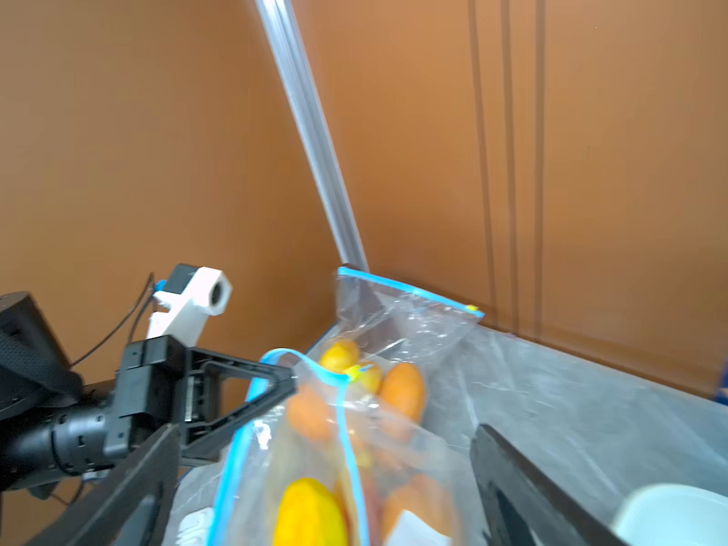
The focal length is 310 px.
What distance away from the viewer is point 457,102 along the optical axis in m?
0.474

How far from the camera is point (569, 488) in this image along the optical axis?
0.420m

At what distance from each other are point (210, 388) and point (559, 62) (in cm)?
48.7

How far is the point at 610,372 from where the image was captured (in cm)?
52.8

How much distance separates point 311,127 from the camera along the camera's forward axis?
646 millimetres

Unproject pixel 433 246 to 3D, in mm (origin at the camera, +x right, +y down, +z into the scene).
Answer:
(139, -52, 657)

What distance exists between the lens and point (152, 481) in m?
0.072

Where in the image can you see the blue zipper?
(228, 477)

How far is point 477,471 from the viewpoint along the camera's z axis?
0.102 metres

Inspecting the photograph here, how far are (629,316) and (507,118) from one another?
1.054 ft

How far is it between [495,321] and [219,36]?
715mm

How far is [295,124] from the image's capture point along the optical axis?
637mm

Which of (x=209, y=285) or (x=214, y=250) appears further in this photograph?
(x=214, y=250)

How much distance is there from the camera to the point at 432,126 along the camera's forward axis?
0.516 m

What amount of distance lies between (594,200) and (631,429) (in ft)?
0.945

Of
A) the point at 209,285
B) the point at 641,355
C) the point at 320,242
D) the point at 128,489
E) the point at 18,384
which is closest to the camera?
the point at 128,489

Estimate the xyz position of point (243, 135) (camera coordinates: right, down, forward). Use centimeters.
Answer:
(-23.3, -24.5, 55.5)

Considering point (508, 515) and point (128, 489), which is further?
point (508, 515)
